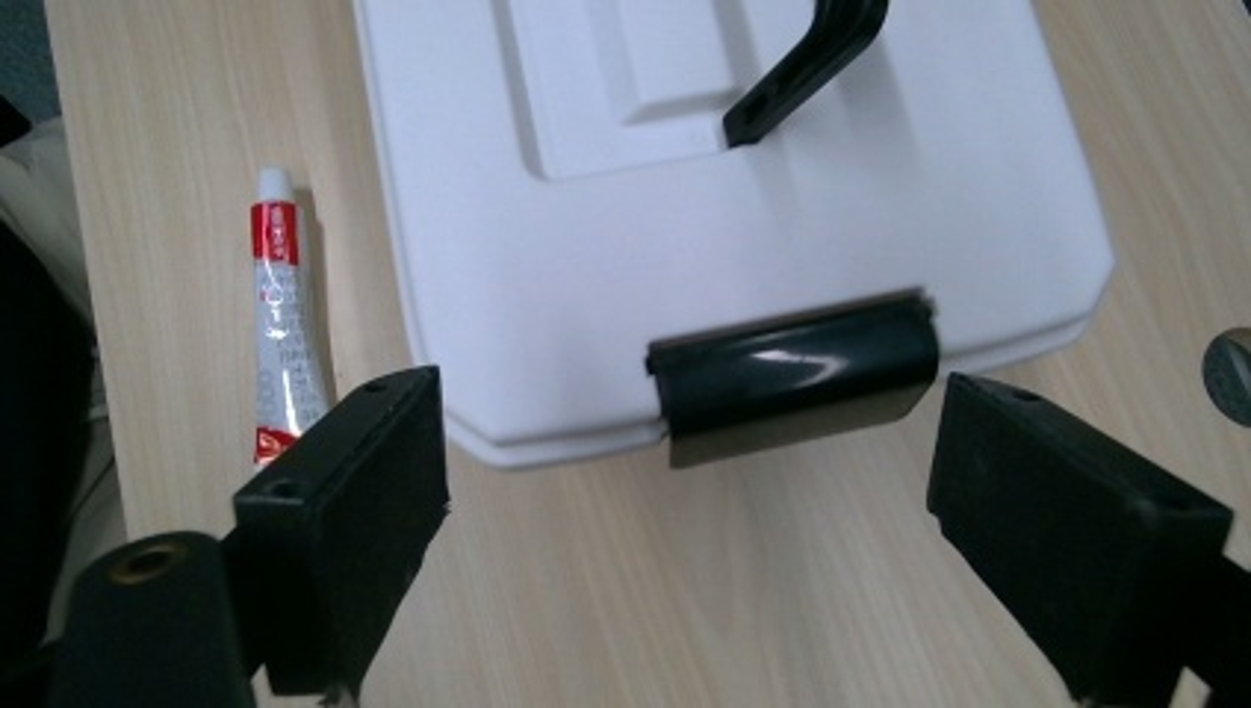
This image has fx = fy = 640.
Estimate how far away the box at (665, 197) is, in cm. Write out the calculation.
Physical size ≈ 17.2 cm
Edge pixels: (395, 241), (1074, 133)
Apparent size = sqrt((1074 - 395)^2 + (241 - 133)^2) = 688 px
Depth = focal length * physical size / apparent size = 640 * 17.2 / 688 = 16.0 cm
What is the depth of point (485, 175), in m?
0.154
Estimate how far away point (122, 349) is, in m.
0.289
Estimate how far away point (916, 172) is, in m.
0.159
